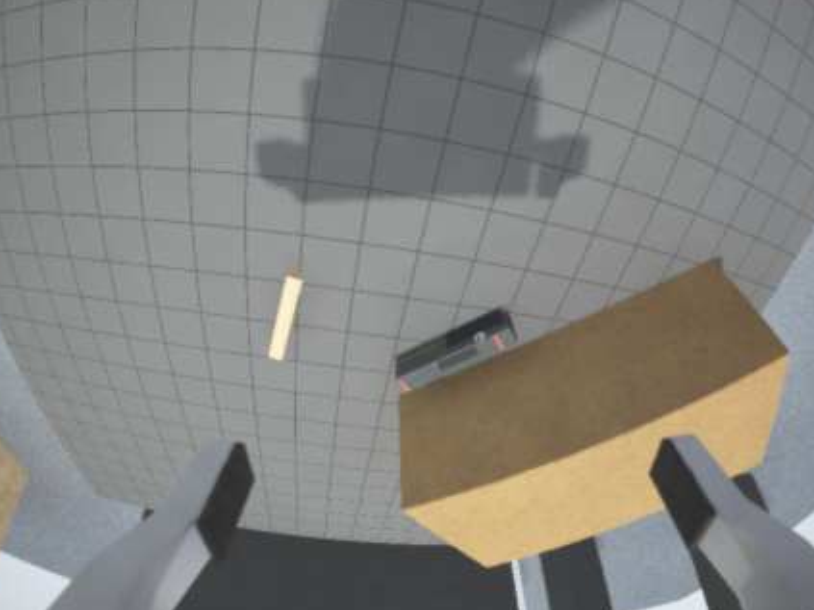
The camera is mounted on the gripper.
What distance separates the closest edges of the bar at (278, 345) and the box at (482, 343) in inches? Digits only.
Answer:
2.7
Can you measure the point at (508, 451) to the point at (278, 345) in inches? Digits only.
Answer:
5.8
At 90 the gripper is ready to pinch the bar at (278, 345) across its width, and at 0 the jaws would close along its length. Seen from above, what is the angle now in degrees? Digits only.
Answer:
68
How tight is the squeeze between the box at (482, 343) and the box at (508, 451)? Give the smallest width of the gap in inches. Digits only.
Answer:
0.8
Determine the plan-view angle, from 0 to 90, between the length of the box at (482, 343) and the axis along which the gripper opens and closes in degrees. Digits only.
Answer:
30
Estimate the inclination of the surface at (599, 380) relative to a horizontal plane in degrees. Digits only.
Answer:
90
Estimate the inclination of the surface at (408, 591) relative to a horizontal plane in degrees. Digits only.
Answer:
90
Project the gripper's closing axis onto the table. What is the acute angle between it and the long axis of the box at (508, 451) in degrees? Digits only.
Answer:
28
